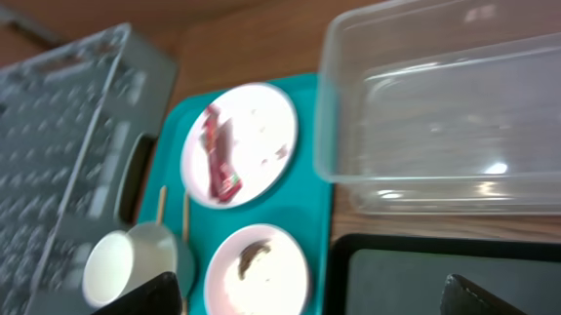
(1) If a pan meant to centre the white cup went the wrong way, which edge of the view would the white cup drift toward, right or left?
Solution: left
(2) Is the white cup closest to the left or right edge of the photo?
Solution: left
